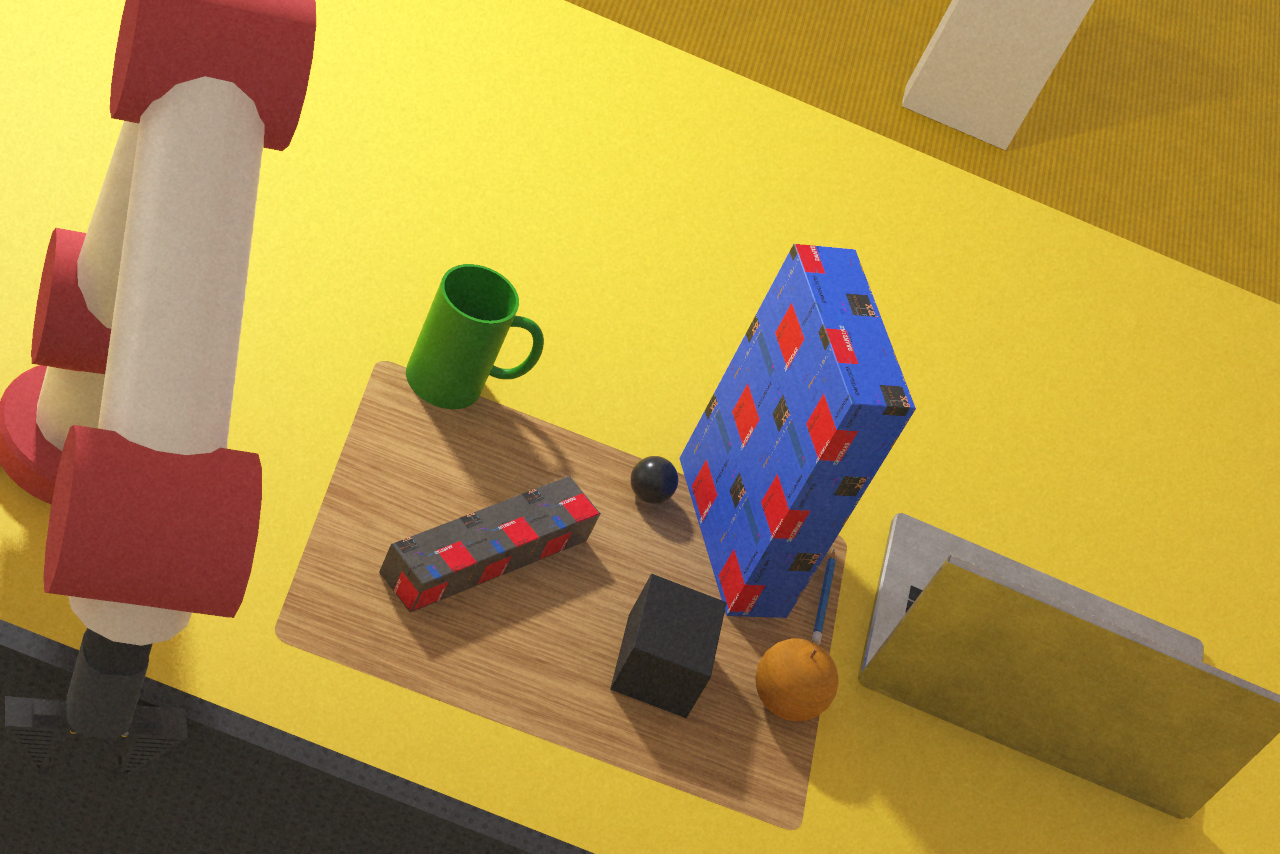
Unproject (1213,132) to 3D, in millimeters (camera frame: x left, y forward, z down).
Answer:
(-1058, 4750, -543)

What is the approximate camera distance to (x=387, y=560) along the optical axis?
83.74 inches

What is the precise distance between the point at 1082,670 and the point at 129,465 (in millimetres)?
906

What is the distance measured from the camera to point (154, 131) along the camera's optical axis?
166.7cm

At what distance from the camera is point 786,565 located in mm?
2204

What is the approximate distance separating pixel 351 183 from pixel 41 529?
1.794 ft

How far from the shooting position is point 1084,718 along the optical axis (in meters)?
2.192

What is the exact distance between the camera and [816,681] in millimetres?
2147

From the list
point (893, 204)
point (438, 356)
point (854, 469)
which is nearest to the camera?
point (854, 469)

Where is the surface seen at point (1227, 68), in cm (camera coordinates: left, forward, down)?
(-112.2, 491.7, -68.4)

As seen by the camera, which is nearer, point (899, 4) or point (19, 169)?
point (19, 169)

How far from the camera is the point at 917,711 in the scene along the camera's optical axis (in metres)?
2.246

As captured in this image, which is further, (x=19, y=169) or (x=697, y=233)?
(x=697, y=233)

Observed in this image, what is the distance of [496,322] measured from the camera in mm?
2225

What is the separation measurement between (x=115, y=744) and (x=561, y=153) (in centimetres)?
97.1

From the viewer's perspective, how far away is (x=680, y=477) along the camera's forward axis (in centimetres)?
233.9

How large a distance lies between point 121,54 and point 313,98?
81.0cm

